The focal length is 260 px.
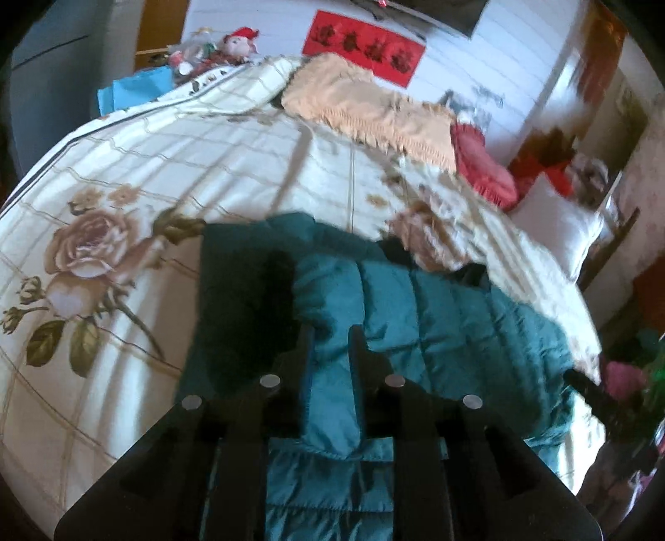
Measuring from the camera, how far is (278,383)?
0.248ft

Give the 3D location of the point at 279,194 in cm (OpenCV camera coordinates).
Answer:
(-7.0, -10.9, 34.2)

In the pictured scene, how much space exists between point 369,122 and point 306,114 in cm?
20.7

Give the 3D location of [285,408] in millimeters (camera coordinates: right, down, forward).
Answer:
(-13, 41, 69)

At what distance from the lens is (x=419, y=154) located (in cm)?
76.8

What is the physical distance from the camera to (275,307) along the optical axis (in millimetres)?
170

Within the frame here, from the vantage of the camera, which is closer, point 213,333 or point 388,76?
point 213,333

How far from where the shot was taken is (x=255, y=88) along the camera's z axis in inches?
24.99

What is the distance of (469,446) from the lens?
0.049m

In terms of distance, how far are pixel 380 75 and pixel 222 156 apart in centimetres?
90.0

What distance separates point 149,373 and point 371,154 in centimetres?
58.1

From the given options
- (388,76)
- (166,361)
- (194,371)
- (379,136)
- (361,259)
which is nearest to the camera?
(194,371)

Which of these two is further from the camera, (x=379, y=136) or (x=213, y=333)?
(x=379, y=136)

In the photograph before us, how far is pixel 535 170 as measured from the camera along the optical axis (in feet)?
2.808

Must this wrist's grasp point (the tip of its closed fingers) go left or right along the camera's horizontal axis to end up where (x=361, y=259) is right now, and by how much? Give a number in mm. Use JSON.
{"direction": "right", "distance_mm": 33}

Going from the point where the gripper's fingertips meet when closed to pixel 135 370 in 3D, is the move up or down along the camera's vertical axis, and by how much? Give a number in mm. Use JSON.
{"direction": "down", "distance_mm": 44}

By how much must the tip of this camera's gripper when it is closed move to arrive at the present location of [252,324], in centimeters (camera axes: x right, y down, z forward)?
(-5.0, -0.1, 3.0)

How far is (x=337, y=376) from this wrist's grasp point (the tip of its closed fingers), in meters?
0.024

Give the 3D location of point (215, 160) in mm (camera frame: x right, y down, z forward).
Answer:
(-186, -183, 360)

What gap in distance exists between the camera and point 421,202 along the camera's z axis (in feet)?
1.391

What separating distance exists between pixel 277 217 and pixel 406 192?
29.5cm

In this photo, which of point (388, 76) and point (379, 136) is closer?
point (379, 136)

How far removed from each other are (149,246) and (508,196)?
1.070 metres

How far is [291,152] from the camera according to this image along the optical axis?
0.440m

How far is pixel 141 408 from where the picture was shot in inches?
5.40

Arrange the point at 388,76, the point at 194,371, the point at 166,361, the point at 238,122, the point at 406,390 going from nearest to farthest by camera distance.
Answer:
the point at 406,390
the point at 194,371
the point at 166,361
the point at 238,122
the point at 388,76

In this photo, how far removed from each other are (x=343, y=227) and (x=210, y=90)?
666 millimetres
